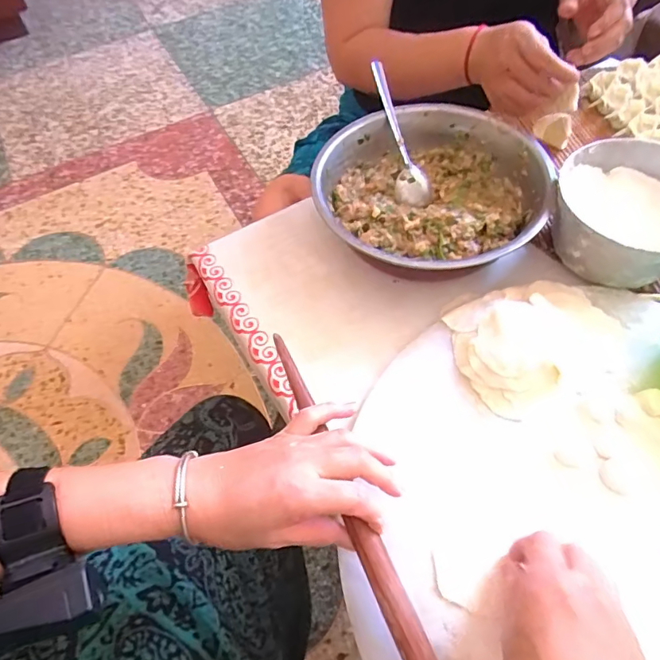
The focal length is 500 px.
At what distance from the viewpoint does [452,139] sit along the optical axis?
594 mm

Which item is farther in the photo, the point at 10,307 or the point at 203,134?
the point at 203,134

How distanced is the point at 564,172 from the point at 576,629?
1.360 ft

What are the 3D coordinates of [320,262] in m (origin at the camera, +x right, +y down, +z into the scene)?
(-0.011, -0.076, 0.554)

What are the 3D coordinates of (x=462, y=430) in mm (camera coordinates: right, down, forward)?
(114, 87, 429)

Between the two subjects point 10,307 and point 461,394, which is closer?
point 461,394

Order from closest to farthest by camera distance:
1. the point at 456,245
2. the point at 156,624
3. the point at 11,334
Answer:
the point at 156,624 < the point at 456,245 < the point at 11,334

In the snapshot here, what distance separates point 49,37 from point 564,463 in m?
2.557

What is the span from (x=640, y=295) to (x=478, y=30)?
0.360 meters

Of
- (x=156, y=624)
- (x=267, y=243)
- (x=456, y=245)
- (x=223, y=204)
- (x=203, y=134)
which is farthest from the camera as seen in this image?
(x=203, y=134)

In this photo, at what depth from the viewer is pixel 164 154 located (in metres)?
1.644

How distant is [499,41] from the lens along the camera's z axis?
54.6cm

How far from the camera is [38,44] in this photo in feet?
6.816

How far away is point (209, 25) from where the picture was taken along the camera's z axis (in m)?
2.167

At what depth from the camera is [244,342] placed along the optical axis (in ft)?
1.667

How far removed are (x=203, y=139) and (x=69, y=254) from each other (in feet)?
1.942

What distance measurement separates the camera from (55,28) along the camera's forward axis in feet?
6.828

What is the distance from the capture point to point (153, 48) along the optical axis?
2.017 m

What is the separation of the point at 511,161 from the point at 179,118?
1.556 m

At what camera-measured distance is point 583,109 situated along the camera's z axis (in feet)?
2.158

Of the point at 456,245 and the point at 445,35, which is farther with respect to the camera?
the point at 445,35

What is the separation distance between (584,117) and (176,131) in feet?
4.595

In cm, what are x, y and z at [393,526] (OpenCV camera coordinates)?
(4.8, 14.9, 37.8)
